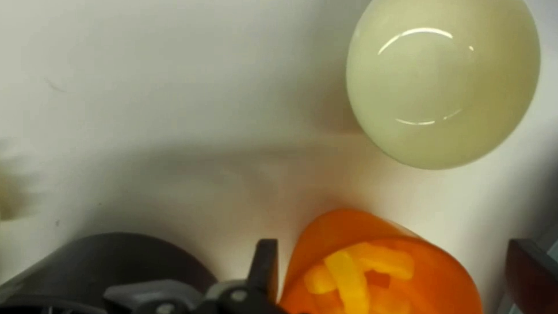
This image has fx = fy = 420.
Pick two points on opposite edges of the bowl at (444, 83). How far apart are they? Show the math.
Actual size ≈ 7.8 cm
Edges: (346, 80), (538, 80)
Apparent size = 538 - 346 = 192 px
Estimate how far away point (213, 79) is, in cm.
19.8
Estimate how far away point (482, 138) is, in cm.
18.4
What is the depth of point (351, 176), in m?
0.218
